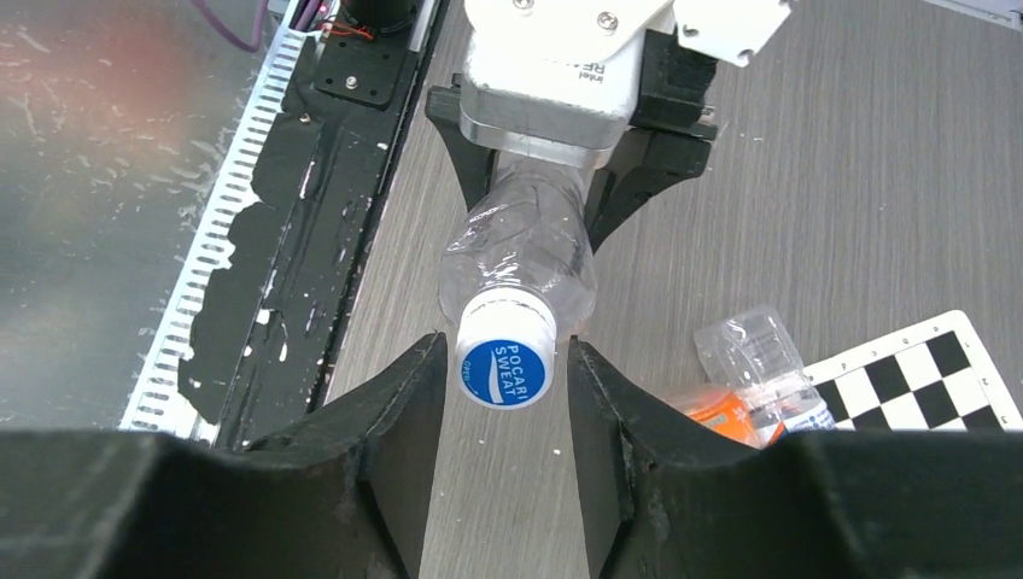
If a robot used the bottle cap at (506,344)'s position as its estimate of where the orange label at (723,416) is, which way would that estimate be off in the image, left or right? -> Left.
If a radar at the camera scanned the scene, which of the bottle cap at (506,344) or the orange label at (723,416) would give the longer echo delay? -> The orange label.
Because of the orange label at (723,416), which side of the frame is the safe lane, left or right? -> Left.
